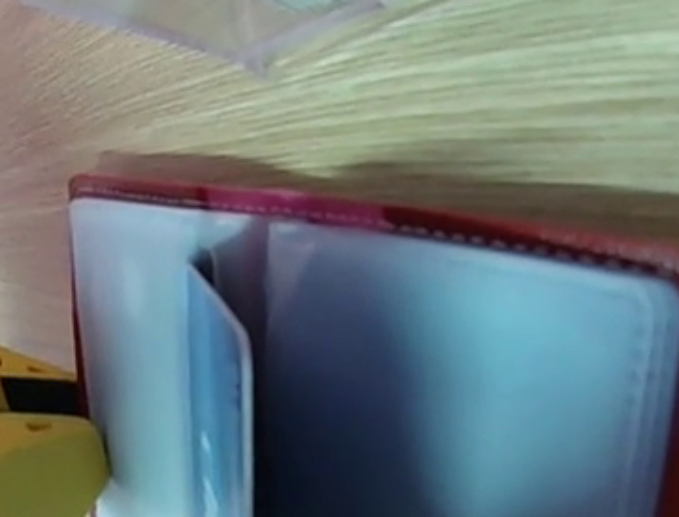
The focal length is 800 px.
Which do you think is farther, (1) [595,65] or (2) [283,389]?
(2) [283,389]

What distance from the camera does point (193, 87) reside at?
0.468 feet

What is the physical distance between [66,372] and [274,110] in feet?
0.312

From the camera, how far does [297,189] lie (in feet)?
0.393

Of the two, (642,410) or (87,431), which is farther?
(87,431)

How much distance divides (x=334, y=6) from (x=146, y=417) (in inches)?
3.33

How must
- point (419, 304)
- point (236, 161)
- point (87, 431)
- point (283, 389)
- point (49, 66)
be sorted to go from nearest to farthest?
point (419, 304), point (283, 389), point (236, 161), point (87, 431), point (49, 66)

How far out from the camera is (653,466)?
0.219 ft

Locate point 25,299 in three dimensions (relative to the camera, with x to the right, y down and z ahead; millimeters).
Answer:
(-95, 12, 230)

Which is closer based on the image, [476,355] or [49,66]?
[476,355]

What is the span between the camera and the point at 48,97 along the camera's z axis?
0.680ft

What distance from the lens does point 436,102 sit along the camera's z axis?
9.7 cm

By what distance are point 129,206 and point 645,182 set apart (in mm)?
98

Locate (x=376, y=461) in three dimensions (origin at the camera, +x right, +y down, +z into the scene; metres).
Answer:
(0.005, 0.025, 0.096)

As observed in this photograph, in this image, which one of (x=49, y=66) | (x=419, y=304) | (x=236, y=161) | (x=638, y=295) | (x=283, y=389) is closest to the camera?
(x=638, y=295)

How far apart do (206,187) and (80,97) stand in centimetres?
7.5

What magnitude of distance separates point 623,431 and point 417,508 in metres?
0.031

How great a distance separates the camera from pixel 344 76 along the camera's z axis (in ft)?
0.362

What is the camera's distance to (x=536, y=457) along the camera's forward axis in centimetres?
7.7

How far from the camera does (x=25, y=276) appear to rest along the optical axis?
228mm

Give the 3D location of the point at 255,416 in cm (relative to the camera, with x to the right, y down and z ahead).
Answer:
(-1.2, 2.4, 11.8)

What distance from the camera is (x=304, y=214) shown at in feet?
0.359

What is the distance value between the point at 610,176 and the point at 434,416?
0.033m
